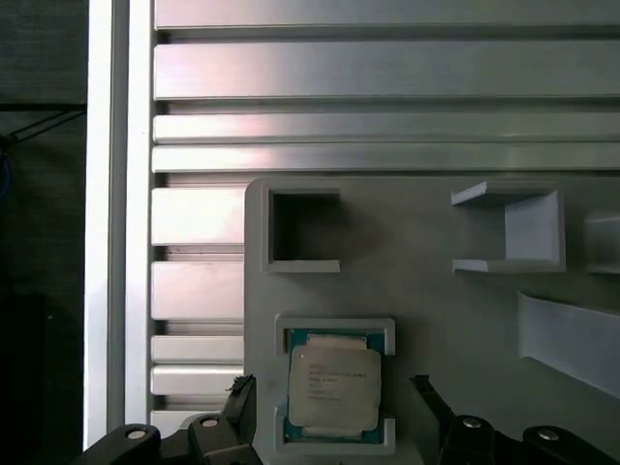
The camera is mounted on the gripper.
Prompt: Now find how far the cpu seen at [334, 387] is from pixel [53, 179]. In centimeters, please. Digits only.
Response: 117.4

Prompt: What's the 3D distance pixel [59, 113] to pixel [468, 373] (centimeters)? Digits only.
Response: 111.9

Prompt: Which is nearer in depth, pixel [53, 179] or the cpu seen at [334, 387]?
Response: cpu seen at [334, 387]

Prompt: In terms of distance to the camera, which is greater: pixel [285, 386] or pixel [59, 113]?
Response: pixel [59, 113]

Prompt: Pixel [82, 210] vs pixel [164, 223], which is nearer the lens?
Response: pixel [164, 223]

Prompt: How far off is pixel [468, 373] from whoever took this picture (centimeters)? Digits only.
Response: 19.6

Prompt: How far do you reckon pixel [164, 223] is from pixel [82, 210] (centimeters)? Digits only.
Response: 102.1

